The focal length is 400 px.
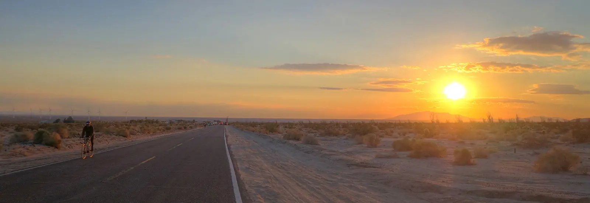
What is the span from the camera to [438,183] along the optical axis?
12188 millimetres

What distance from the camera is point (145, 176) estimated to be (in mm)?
12789

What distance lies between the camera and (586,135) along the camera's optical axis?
81.7 feet

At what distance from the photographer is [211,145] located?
30.1 m

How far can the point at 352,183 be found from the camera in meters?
12.7

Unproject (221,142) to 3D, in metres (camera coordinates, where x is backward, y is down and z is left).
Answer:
(-35.84, 3.64, 6.58)

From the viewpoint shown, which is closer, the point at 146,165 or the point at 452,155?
the point at 146,165

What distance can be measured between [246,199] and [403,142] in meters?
16.4

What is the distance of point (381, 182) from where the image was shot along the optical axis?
42.9ft

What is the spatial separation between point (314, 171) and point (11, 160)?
13.9 m

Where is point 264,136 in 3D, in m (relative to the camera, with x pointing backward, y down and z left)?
(-50.00, 4.39, 3.75)

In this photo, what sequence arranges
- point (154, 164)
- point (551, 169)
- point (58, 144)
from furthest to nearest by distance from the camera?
point (58, 144) > point (154, 164) > point (551, 169)

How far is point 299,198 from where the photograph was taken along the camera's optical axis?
10.1m

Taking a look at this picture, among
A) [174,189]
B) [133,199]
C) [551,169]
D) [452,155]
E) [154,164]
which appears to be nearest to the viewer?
[133,199]

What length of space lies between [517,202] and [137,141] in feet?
109

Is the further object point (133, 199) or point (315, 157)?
point (315, 157)

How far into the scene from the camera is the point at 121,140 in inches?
1535

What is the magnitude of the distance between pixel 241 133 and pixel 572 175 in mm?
52793

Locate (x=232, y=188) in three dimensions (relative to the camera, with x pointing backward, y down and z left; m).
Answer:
(-10.90, 2.36, 1.69)

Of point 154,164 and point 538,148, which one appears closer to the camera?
point 154,164

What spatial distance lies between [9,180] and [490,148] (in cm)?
2175

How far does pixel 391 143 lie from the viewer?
1219 inches

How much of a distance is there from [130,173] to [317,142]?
1991cm
